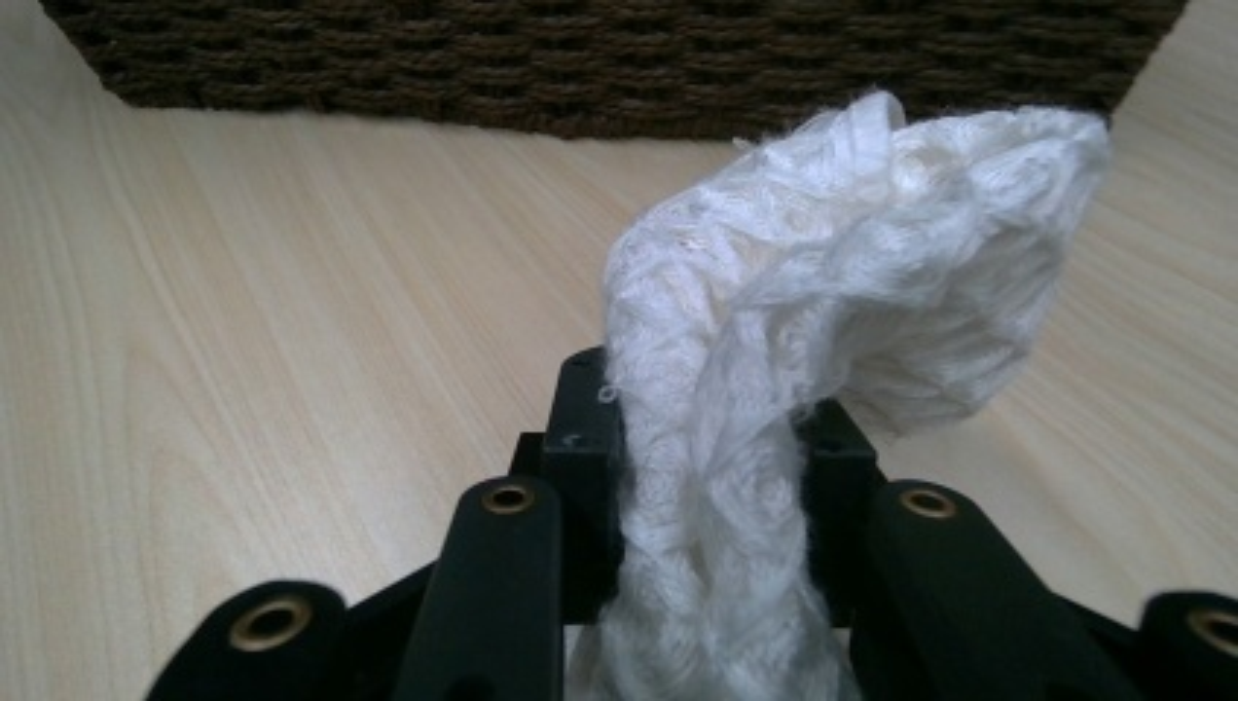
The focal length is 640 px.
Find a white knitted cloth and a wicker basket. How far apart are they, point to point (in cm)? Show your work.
White knitted cloth: at (839, 273), depth ≈ 7.4 cm
Wicker basket: at (719, 68), depth ≈ 20.9 cm
Gap across the image ≈ 8.4 cm
Depth gap = 20.9 - 7.4 = 13.5 cm
Straight-line distance = √(gap across the image² + depth gap²) = √(8.4² + 13.5²) = 15.9 cm
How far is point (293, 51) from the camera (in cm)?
22.4
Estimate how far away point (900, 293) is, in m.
0.075
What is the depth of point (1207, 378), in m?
0.173
